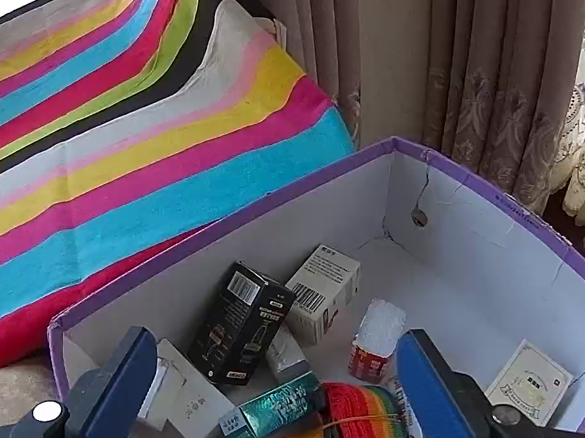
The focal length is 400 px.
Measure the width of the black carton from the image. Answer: 5.1 cm.
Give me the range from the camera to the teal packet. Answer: 23.5 cm.
